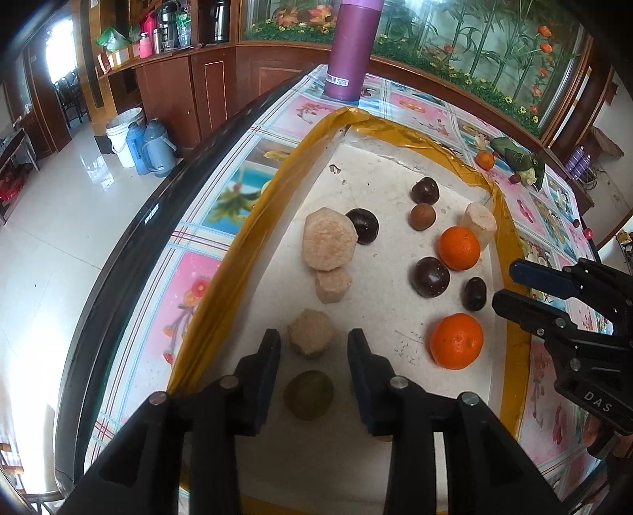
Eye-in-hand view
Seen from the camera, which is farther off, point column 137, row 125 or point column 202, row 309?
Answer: I'd go with point column 137, row 125.
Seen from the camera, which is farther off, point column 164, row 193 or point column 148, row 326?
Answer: I'd go with point column 164, row 193.
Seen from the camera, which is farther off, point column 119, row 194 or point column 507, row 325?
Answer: I'd go with point column 119, row 194.
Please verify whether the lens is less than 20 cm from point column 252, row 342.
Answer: yes
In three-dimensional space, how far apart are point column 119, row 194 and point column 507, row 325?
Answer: Close to 178.2 cm.
